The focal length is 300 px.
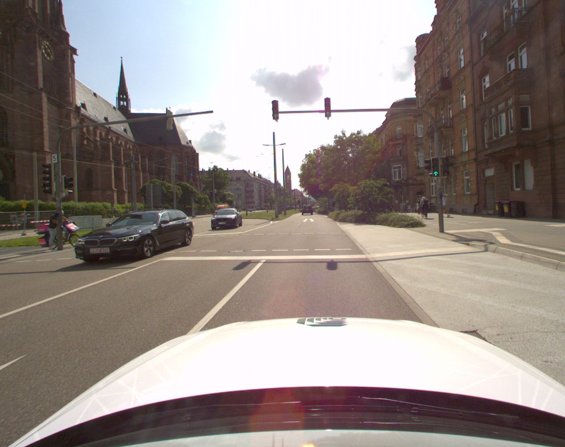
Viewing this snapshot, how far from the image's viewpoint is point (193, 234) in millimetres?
13421

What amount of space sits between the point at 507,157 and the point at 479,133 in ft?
15.6

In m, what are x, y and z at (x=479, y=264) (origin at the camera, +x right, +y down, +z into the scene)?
(4.26, 0.88, 6.13)

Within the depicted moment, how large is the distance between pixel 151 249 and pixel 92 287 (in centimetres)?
370

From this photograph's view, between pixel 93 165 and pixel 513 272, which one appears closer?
pixel 513 272

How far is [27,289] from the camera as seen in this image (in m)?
6.77

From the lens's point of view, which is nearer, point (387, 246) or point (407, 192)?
point (387, 246)

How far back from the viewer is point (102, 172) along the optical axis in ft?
204

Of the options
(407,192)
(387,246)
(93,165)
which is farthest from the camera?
(93,165)

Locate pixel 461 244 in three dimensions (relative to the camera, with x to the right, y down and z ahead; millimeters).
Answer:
(5453, 649, 8659)

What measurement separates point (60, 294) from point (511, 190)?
23.1 m

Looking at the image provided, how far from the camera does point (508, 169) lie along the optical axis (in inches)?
725

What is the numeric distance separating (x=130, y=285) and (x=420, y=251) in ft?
23.5

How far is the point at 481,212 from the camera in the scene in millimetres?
22588

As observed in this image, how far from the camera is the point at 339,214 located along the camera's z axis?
94.1 ft

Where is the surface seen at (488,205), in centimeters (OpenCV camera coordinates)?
(1639, -138, 2215)

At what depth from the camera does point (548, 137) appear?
1474 centimetres

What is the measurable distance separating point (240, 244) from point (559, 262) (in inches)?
384

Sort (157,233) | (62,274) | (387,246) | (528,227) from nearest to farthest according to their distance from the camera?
(62,274)
(387,246)
(157,233)
(528,227)

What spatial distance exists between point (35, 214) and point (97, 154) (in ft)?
82.2

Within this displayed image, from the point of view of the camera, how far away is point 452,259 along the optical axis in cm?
678

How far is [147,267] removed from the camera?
26.5ft
